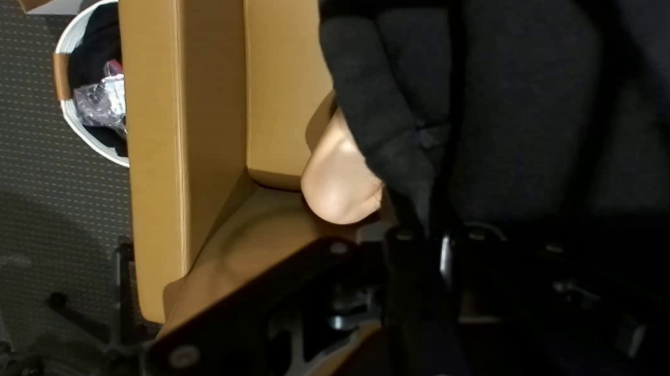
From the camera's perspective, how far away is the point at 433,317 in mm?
90

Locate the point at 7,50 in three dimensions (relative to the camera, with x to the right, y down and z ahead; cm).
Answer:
(-104.4, -44.1, 147.5)

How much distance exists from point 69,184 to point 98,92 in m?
0.662

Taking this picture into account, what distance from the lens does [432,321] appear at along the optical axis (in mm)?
88

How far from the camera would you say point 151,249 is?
822mm

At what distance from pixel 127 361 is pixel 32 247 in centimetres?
54.5

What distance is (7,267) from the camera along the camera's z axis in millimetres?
1746

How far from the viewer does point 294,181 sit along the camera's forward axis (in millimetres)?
1025

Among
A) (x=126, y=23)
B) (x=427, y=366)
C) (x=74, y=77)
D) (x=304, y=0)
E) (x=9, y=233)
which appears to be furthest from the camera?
(x=9, y=233)

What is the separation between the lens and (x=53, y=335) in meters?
1.794

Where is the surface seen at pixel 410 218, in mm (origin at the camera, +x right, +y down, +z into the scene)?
(23, 9, 144)

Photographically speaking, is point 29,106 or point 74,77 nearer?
point 74,77

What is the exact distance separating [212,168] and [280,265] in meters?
0.775

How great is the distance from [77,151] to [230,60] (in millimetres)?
955

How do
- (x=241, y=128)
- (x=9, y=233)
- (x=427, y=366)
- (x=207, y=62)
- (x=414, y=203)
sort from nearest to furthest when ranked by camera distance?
(x=427, y=366) < (x=414, y=203) < (x=207, y=62) < (x=241, y=128) < (x=9, y=233)

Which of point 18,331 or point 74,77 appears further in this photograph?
point 18,331

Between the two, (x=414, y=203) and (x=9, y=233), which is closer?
(x=414, y=203)

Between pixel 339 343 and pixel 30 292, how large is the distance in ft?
6.645

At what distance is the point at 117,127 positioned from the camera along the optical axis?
1.124m

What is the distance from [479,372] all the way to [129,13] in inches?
29.48

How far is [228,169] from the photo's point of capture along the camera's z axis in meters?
0.929

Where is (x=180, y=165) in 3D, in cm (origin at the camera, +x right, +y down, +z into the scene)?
(-25.3, -3.7, 76.4)

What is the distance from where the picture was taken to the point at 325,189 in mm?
779
